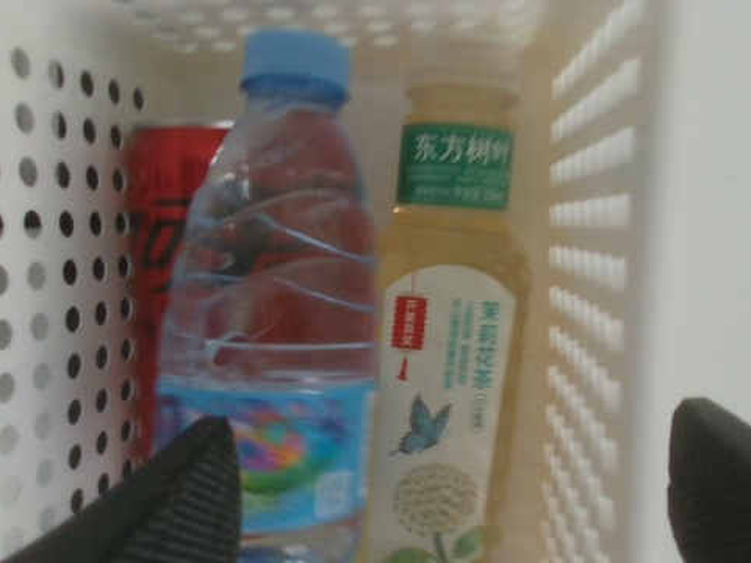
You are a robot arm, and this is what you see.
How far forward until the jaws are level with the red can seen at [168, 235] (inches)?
5.2
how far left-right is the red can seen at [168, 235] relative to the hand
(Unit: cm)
9.5 left
